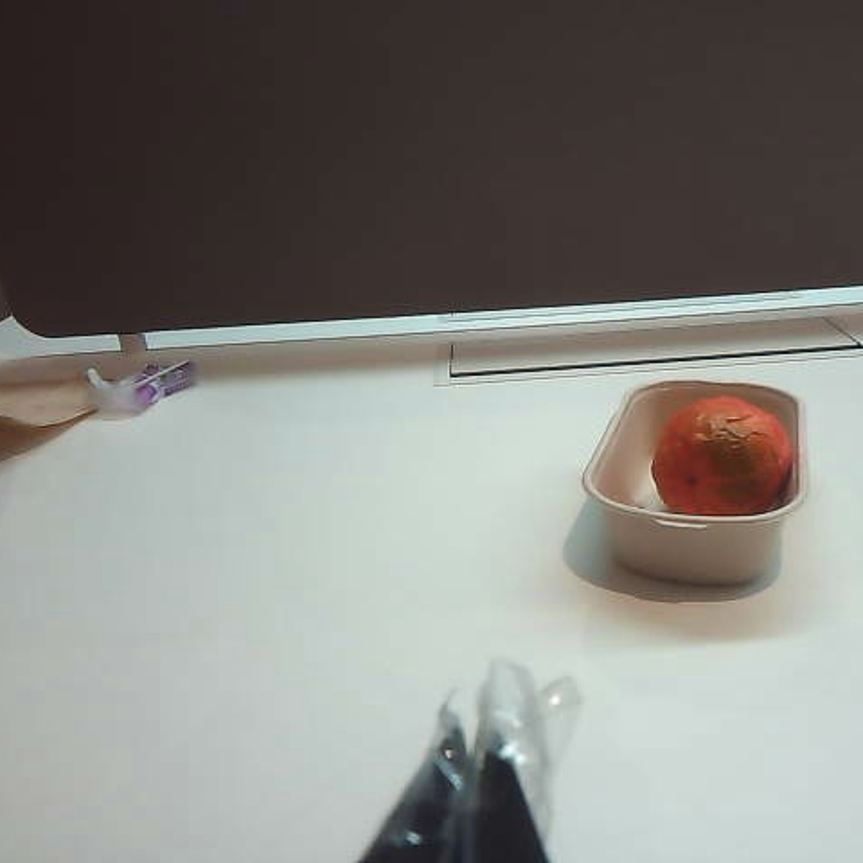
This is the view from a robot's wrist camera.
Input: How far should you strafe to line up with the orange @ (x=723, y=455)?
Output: Just about 3.8 inches to the right.
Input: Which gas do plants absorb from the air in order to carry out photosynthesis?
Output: Plants absorb carbon dioxide for photosynthesis.
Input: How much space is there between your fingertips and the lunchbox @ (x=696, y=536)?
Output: Roughly 11.8 inches.
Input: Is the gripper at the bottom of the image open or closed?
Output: The gripper appears to be closed or nearly closed.
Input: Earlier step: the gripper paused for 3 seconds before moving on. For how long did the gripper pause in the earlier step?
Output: 3 seconds
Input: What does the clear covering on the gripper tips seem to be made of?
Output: Transparent plastic
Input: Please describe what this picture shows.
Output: The picture shows a white surface with a beige container holding a round orange-red object, a purple and clear item at the left, a large dark panel behind, and dark gripper tips with clear plastic on them in the foreground.
